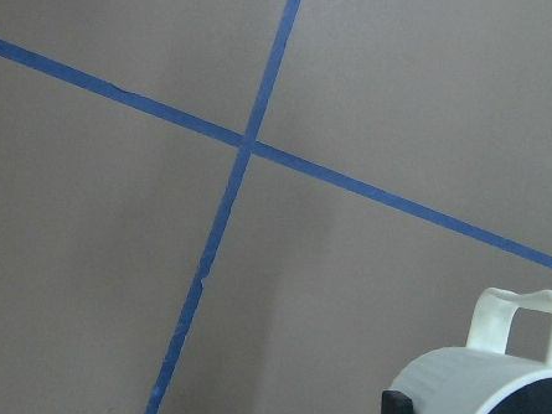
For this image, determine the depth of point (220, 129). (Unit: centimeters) 40.8cm
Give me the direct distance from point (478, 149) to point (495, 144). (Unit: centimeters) 1.8cm
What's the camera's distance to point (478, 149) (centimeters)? 48.3cm
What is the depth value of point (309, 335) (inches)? 17.3in
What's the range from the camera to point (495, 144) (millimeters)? 489mm
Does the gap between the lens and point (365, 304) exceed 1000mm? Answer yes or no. no
